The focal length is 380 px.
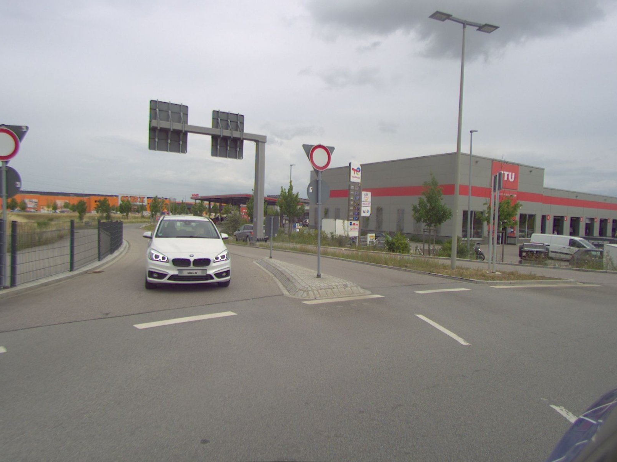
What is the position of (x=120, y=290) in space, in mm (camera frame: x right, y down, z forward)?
(-3667, 1122, 7276)

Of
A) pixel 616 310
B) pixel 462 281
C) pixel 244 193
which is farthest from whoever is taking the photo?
pixel 244 193

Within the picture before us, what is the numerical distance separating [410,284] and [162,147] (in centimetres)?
1936

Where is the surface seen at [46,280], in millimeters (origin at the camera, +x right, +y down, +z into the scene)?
(-5603, 1023, 7854)

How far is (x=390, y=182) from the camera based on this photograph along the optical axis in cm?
4581

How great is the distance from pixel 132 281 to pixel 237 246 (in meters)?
15.1

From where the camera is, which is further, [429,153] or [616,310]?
[429,153]

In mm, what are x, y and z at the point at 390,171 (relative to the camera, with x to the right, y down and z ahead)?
(9673, -6817, 45819)

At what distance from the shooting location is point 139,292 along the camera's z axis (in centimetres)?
721

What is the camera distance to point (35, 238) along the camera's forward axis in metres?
20.3

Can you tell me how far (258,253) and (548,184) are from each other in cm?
4727

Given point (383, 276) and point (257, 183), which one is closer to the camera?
point (383, 276)

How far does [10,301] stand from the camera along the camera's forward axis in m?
6.21

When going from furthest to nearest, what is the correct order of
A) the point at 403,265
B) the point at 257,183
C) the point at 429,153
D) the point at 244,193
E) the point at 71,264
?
the point at 244,193 → the point at 429,153 → the point at 257,183 → the point at 403,265 → the point at 71,264

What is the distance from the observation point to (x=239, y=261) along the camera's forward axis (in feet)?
45.4

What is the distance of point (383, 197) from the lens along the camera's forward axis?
1843 inches

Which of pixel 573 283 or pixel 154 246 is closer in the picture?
pixel 154 246

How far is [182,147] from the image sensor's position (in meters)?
24.2

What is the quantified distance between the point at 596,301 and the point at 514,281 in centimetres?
254

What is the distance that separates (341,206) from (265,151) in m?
27.8

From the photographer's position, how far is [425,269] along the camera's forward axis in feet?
40.4

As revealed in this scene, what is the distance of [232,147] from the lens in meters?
26.0

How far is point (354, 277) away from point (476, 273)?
361 centimetres
